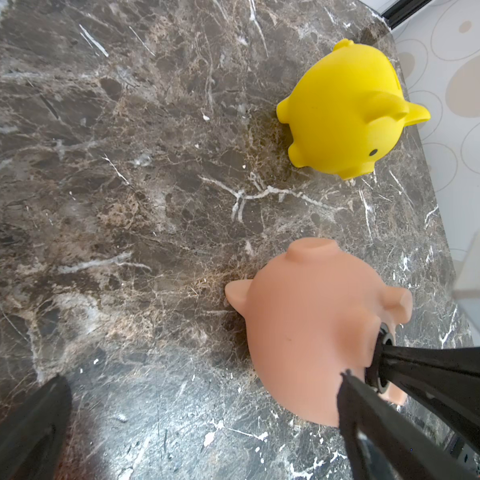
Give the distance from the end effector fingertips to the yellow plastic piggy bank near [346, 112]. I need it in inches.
10.0 in.
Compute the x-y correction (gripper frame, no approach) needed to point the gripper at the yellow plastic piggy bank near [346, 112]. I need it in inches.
5.2 in right, 2.9 in up.
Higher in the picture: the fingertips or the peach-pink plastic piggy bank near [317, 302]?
The peach-pink plastic piggy bank near [317, 302].
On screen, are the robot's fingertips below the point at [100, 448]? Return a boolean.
False.
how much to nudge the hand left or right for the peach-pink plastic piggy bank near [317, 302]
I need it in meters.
0.070 m right.
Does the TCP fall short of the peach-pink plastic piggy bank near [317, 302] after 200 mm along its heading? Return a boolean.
False
